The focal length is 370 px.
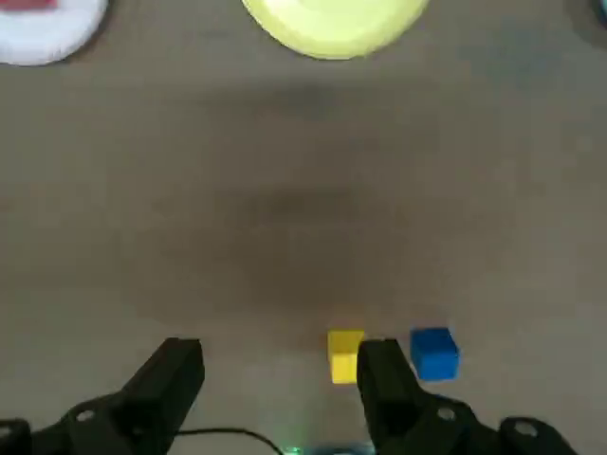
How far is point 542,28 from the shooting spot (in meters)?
0.347

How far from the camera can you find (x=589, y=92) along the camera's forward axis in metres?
0.375

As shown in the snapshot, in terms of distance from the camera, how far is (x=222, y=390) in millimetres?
542

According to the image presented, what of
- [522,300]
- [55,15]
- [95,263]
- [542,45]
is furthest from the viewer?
[522,300]

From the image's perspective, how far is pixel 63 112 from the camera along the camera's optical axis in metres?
0.360

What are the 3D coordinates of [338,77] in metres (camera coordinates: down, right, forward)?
(-0.151, 0.031, 0.358)

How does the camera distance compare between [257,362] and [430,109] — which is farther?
[257,362]

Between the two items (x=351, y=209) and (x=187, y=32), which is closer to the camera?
(x=187, y=32)

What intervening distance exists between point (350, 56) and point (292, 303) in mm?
298

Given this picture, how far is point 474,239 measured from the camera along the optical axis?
1.470 ft

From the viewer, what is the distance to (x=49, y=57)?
32.7cm

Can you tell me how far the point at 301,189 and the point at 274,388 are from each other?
315mm

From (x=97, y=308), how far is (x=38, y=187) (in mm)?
167

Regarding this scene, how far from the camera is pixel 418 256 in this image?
0.455 m

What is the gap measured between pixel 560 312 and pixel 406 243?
261 millimetres

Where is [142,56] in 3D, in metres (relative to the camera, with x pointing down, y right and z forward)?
(-0.164, -0.153, 0.341)

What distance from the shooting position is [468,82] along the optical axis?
0.366 meters
